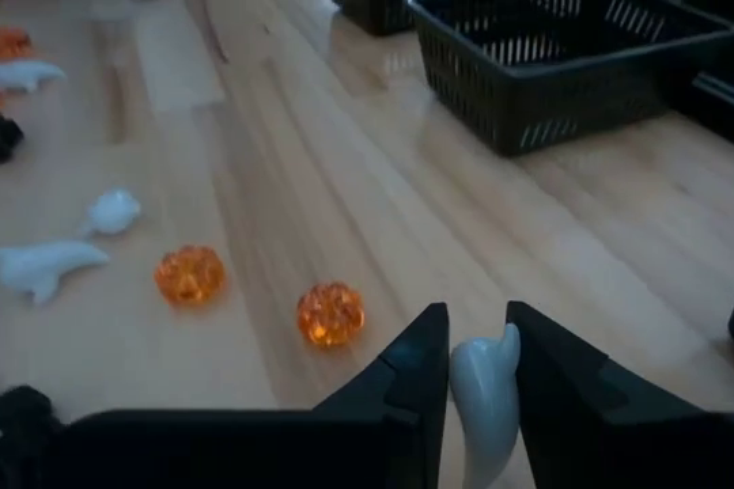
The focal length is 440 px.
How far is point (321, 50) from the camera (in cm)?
32.6
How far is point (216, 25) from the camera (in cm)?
35.1
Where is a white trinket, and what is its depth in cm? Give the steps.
Location: (485, 394)
Opposite edges: (456, 406), (518, 406)
Apparent size = 518 - 456 = 62 px
Actual size ≈ 1.3 cm
Distance = focal length * actual size / apparent size = 440 * 1.3 / 62 = 9.2 cm
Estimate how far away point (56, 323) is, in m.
0.154
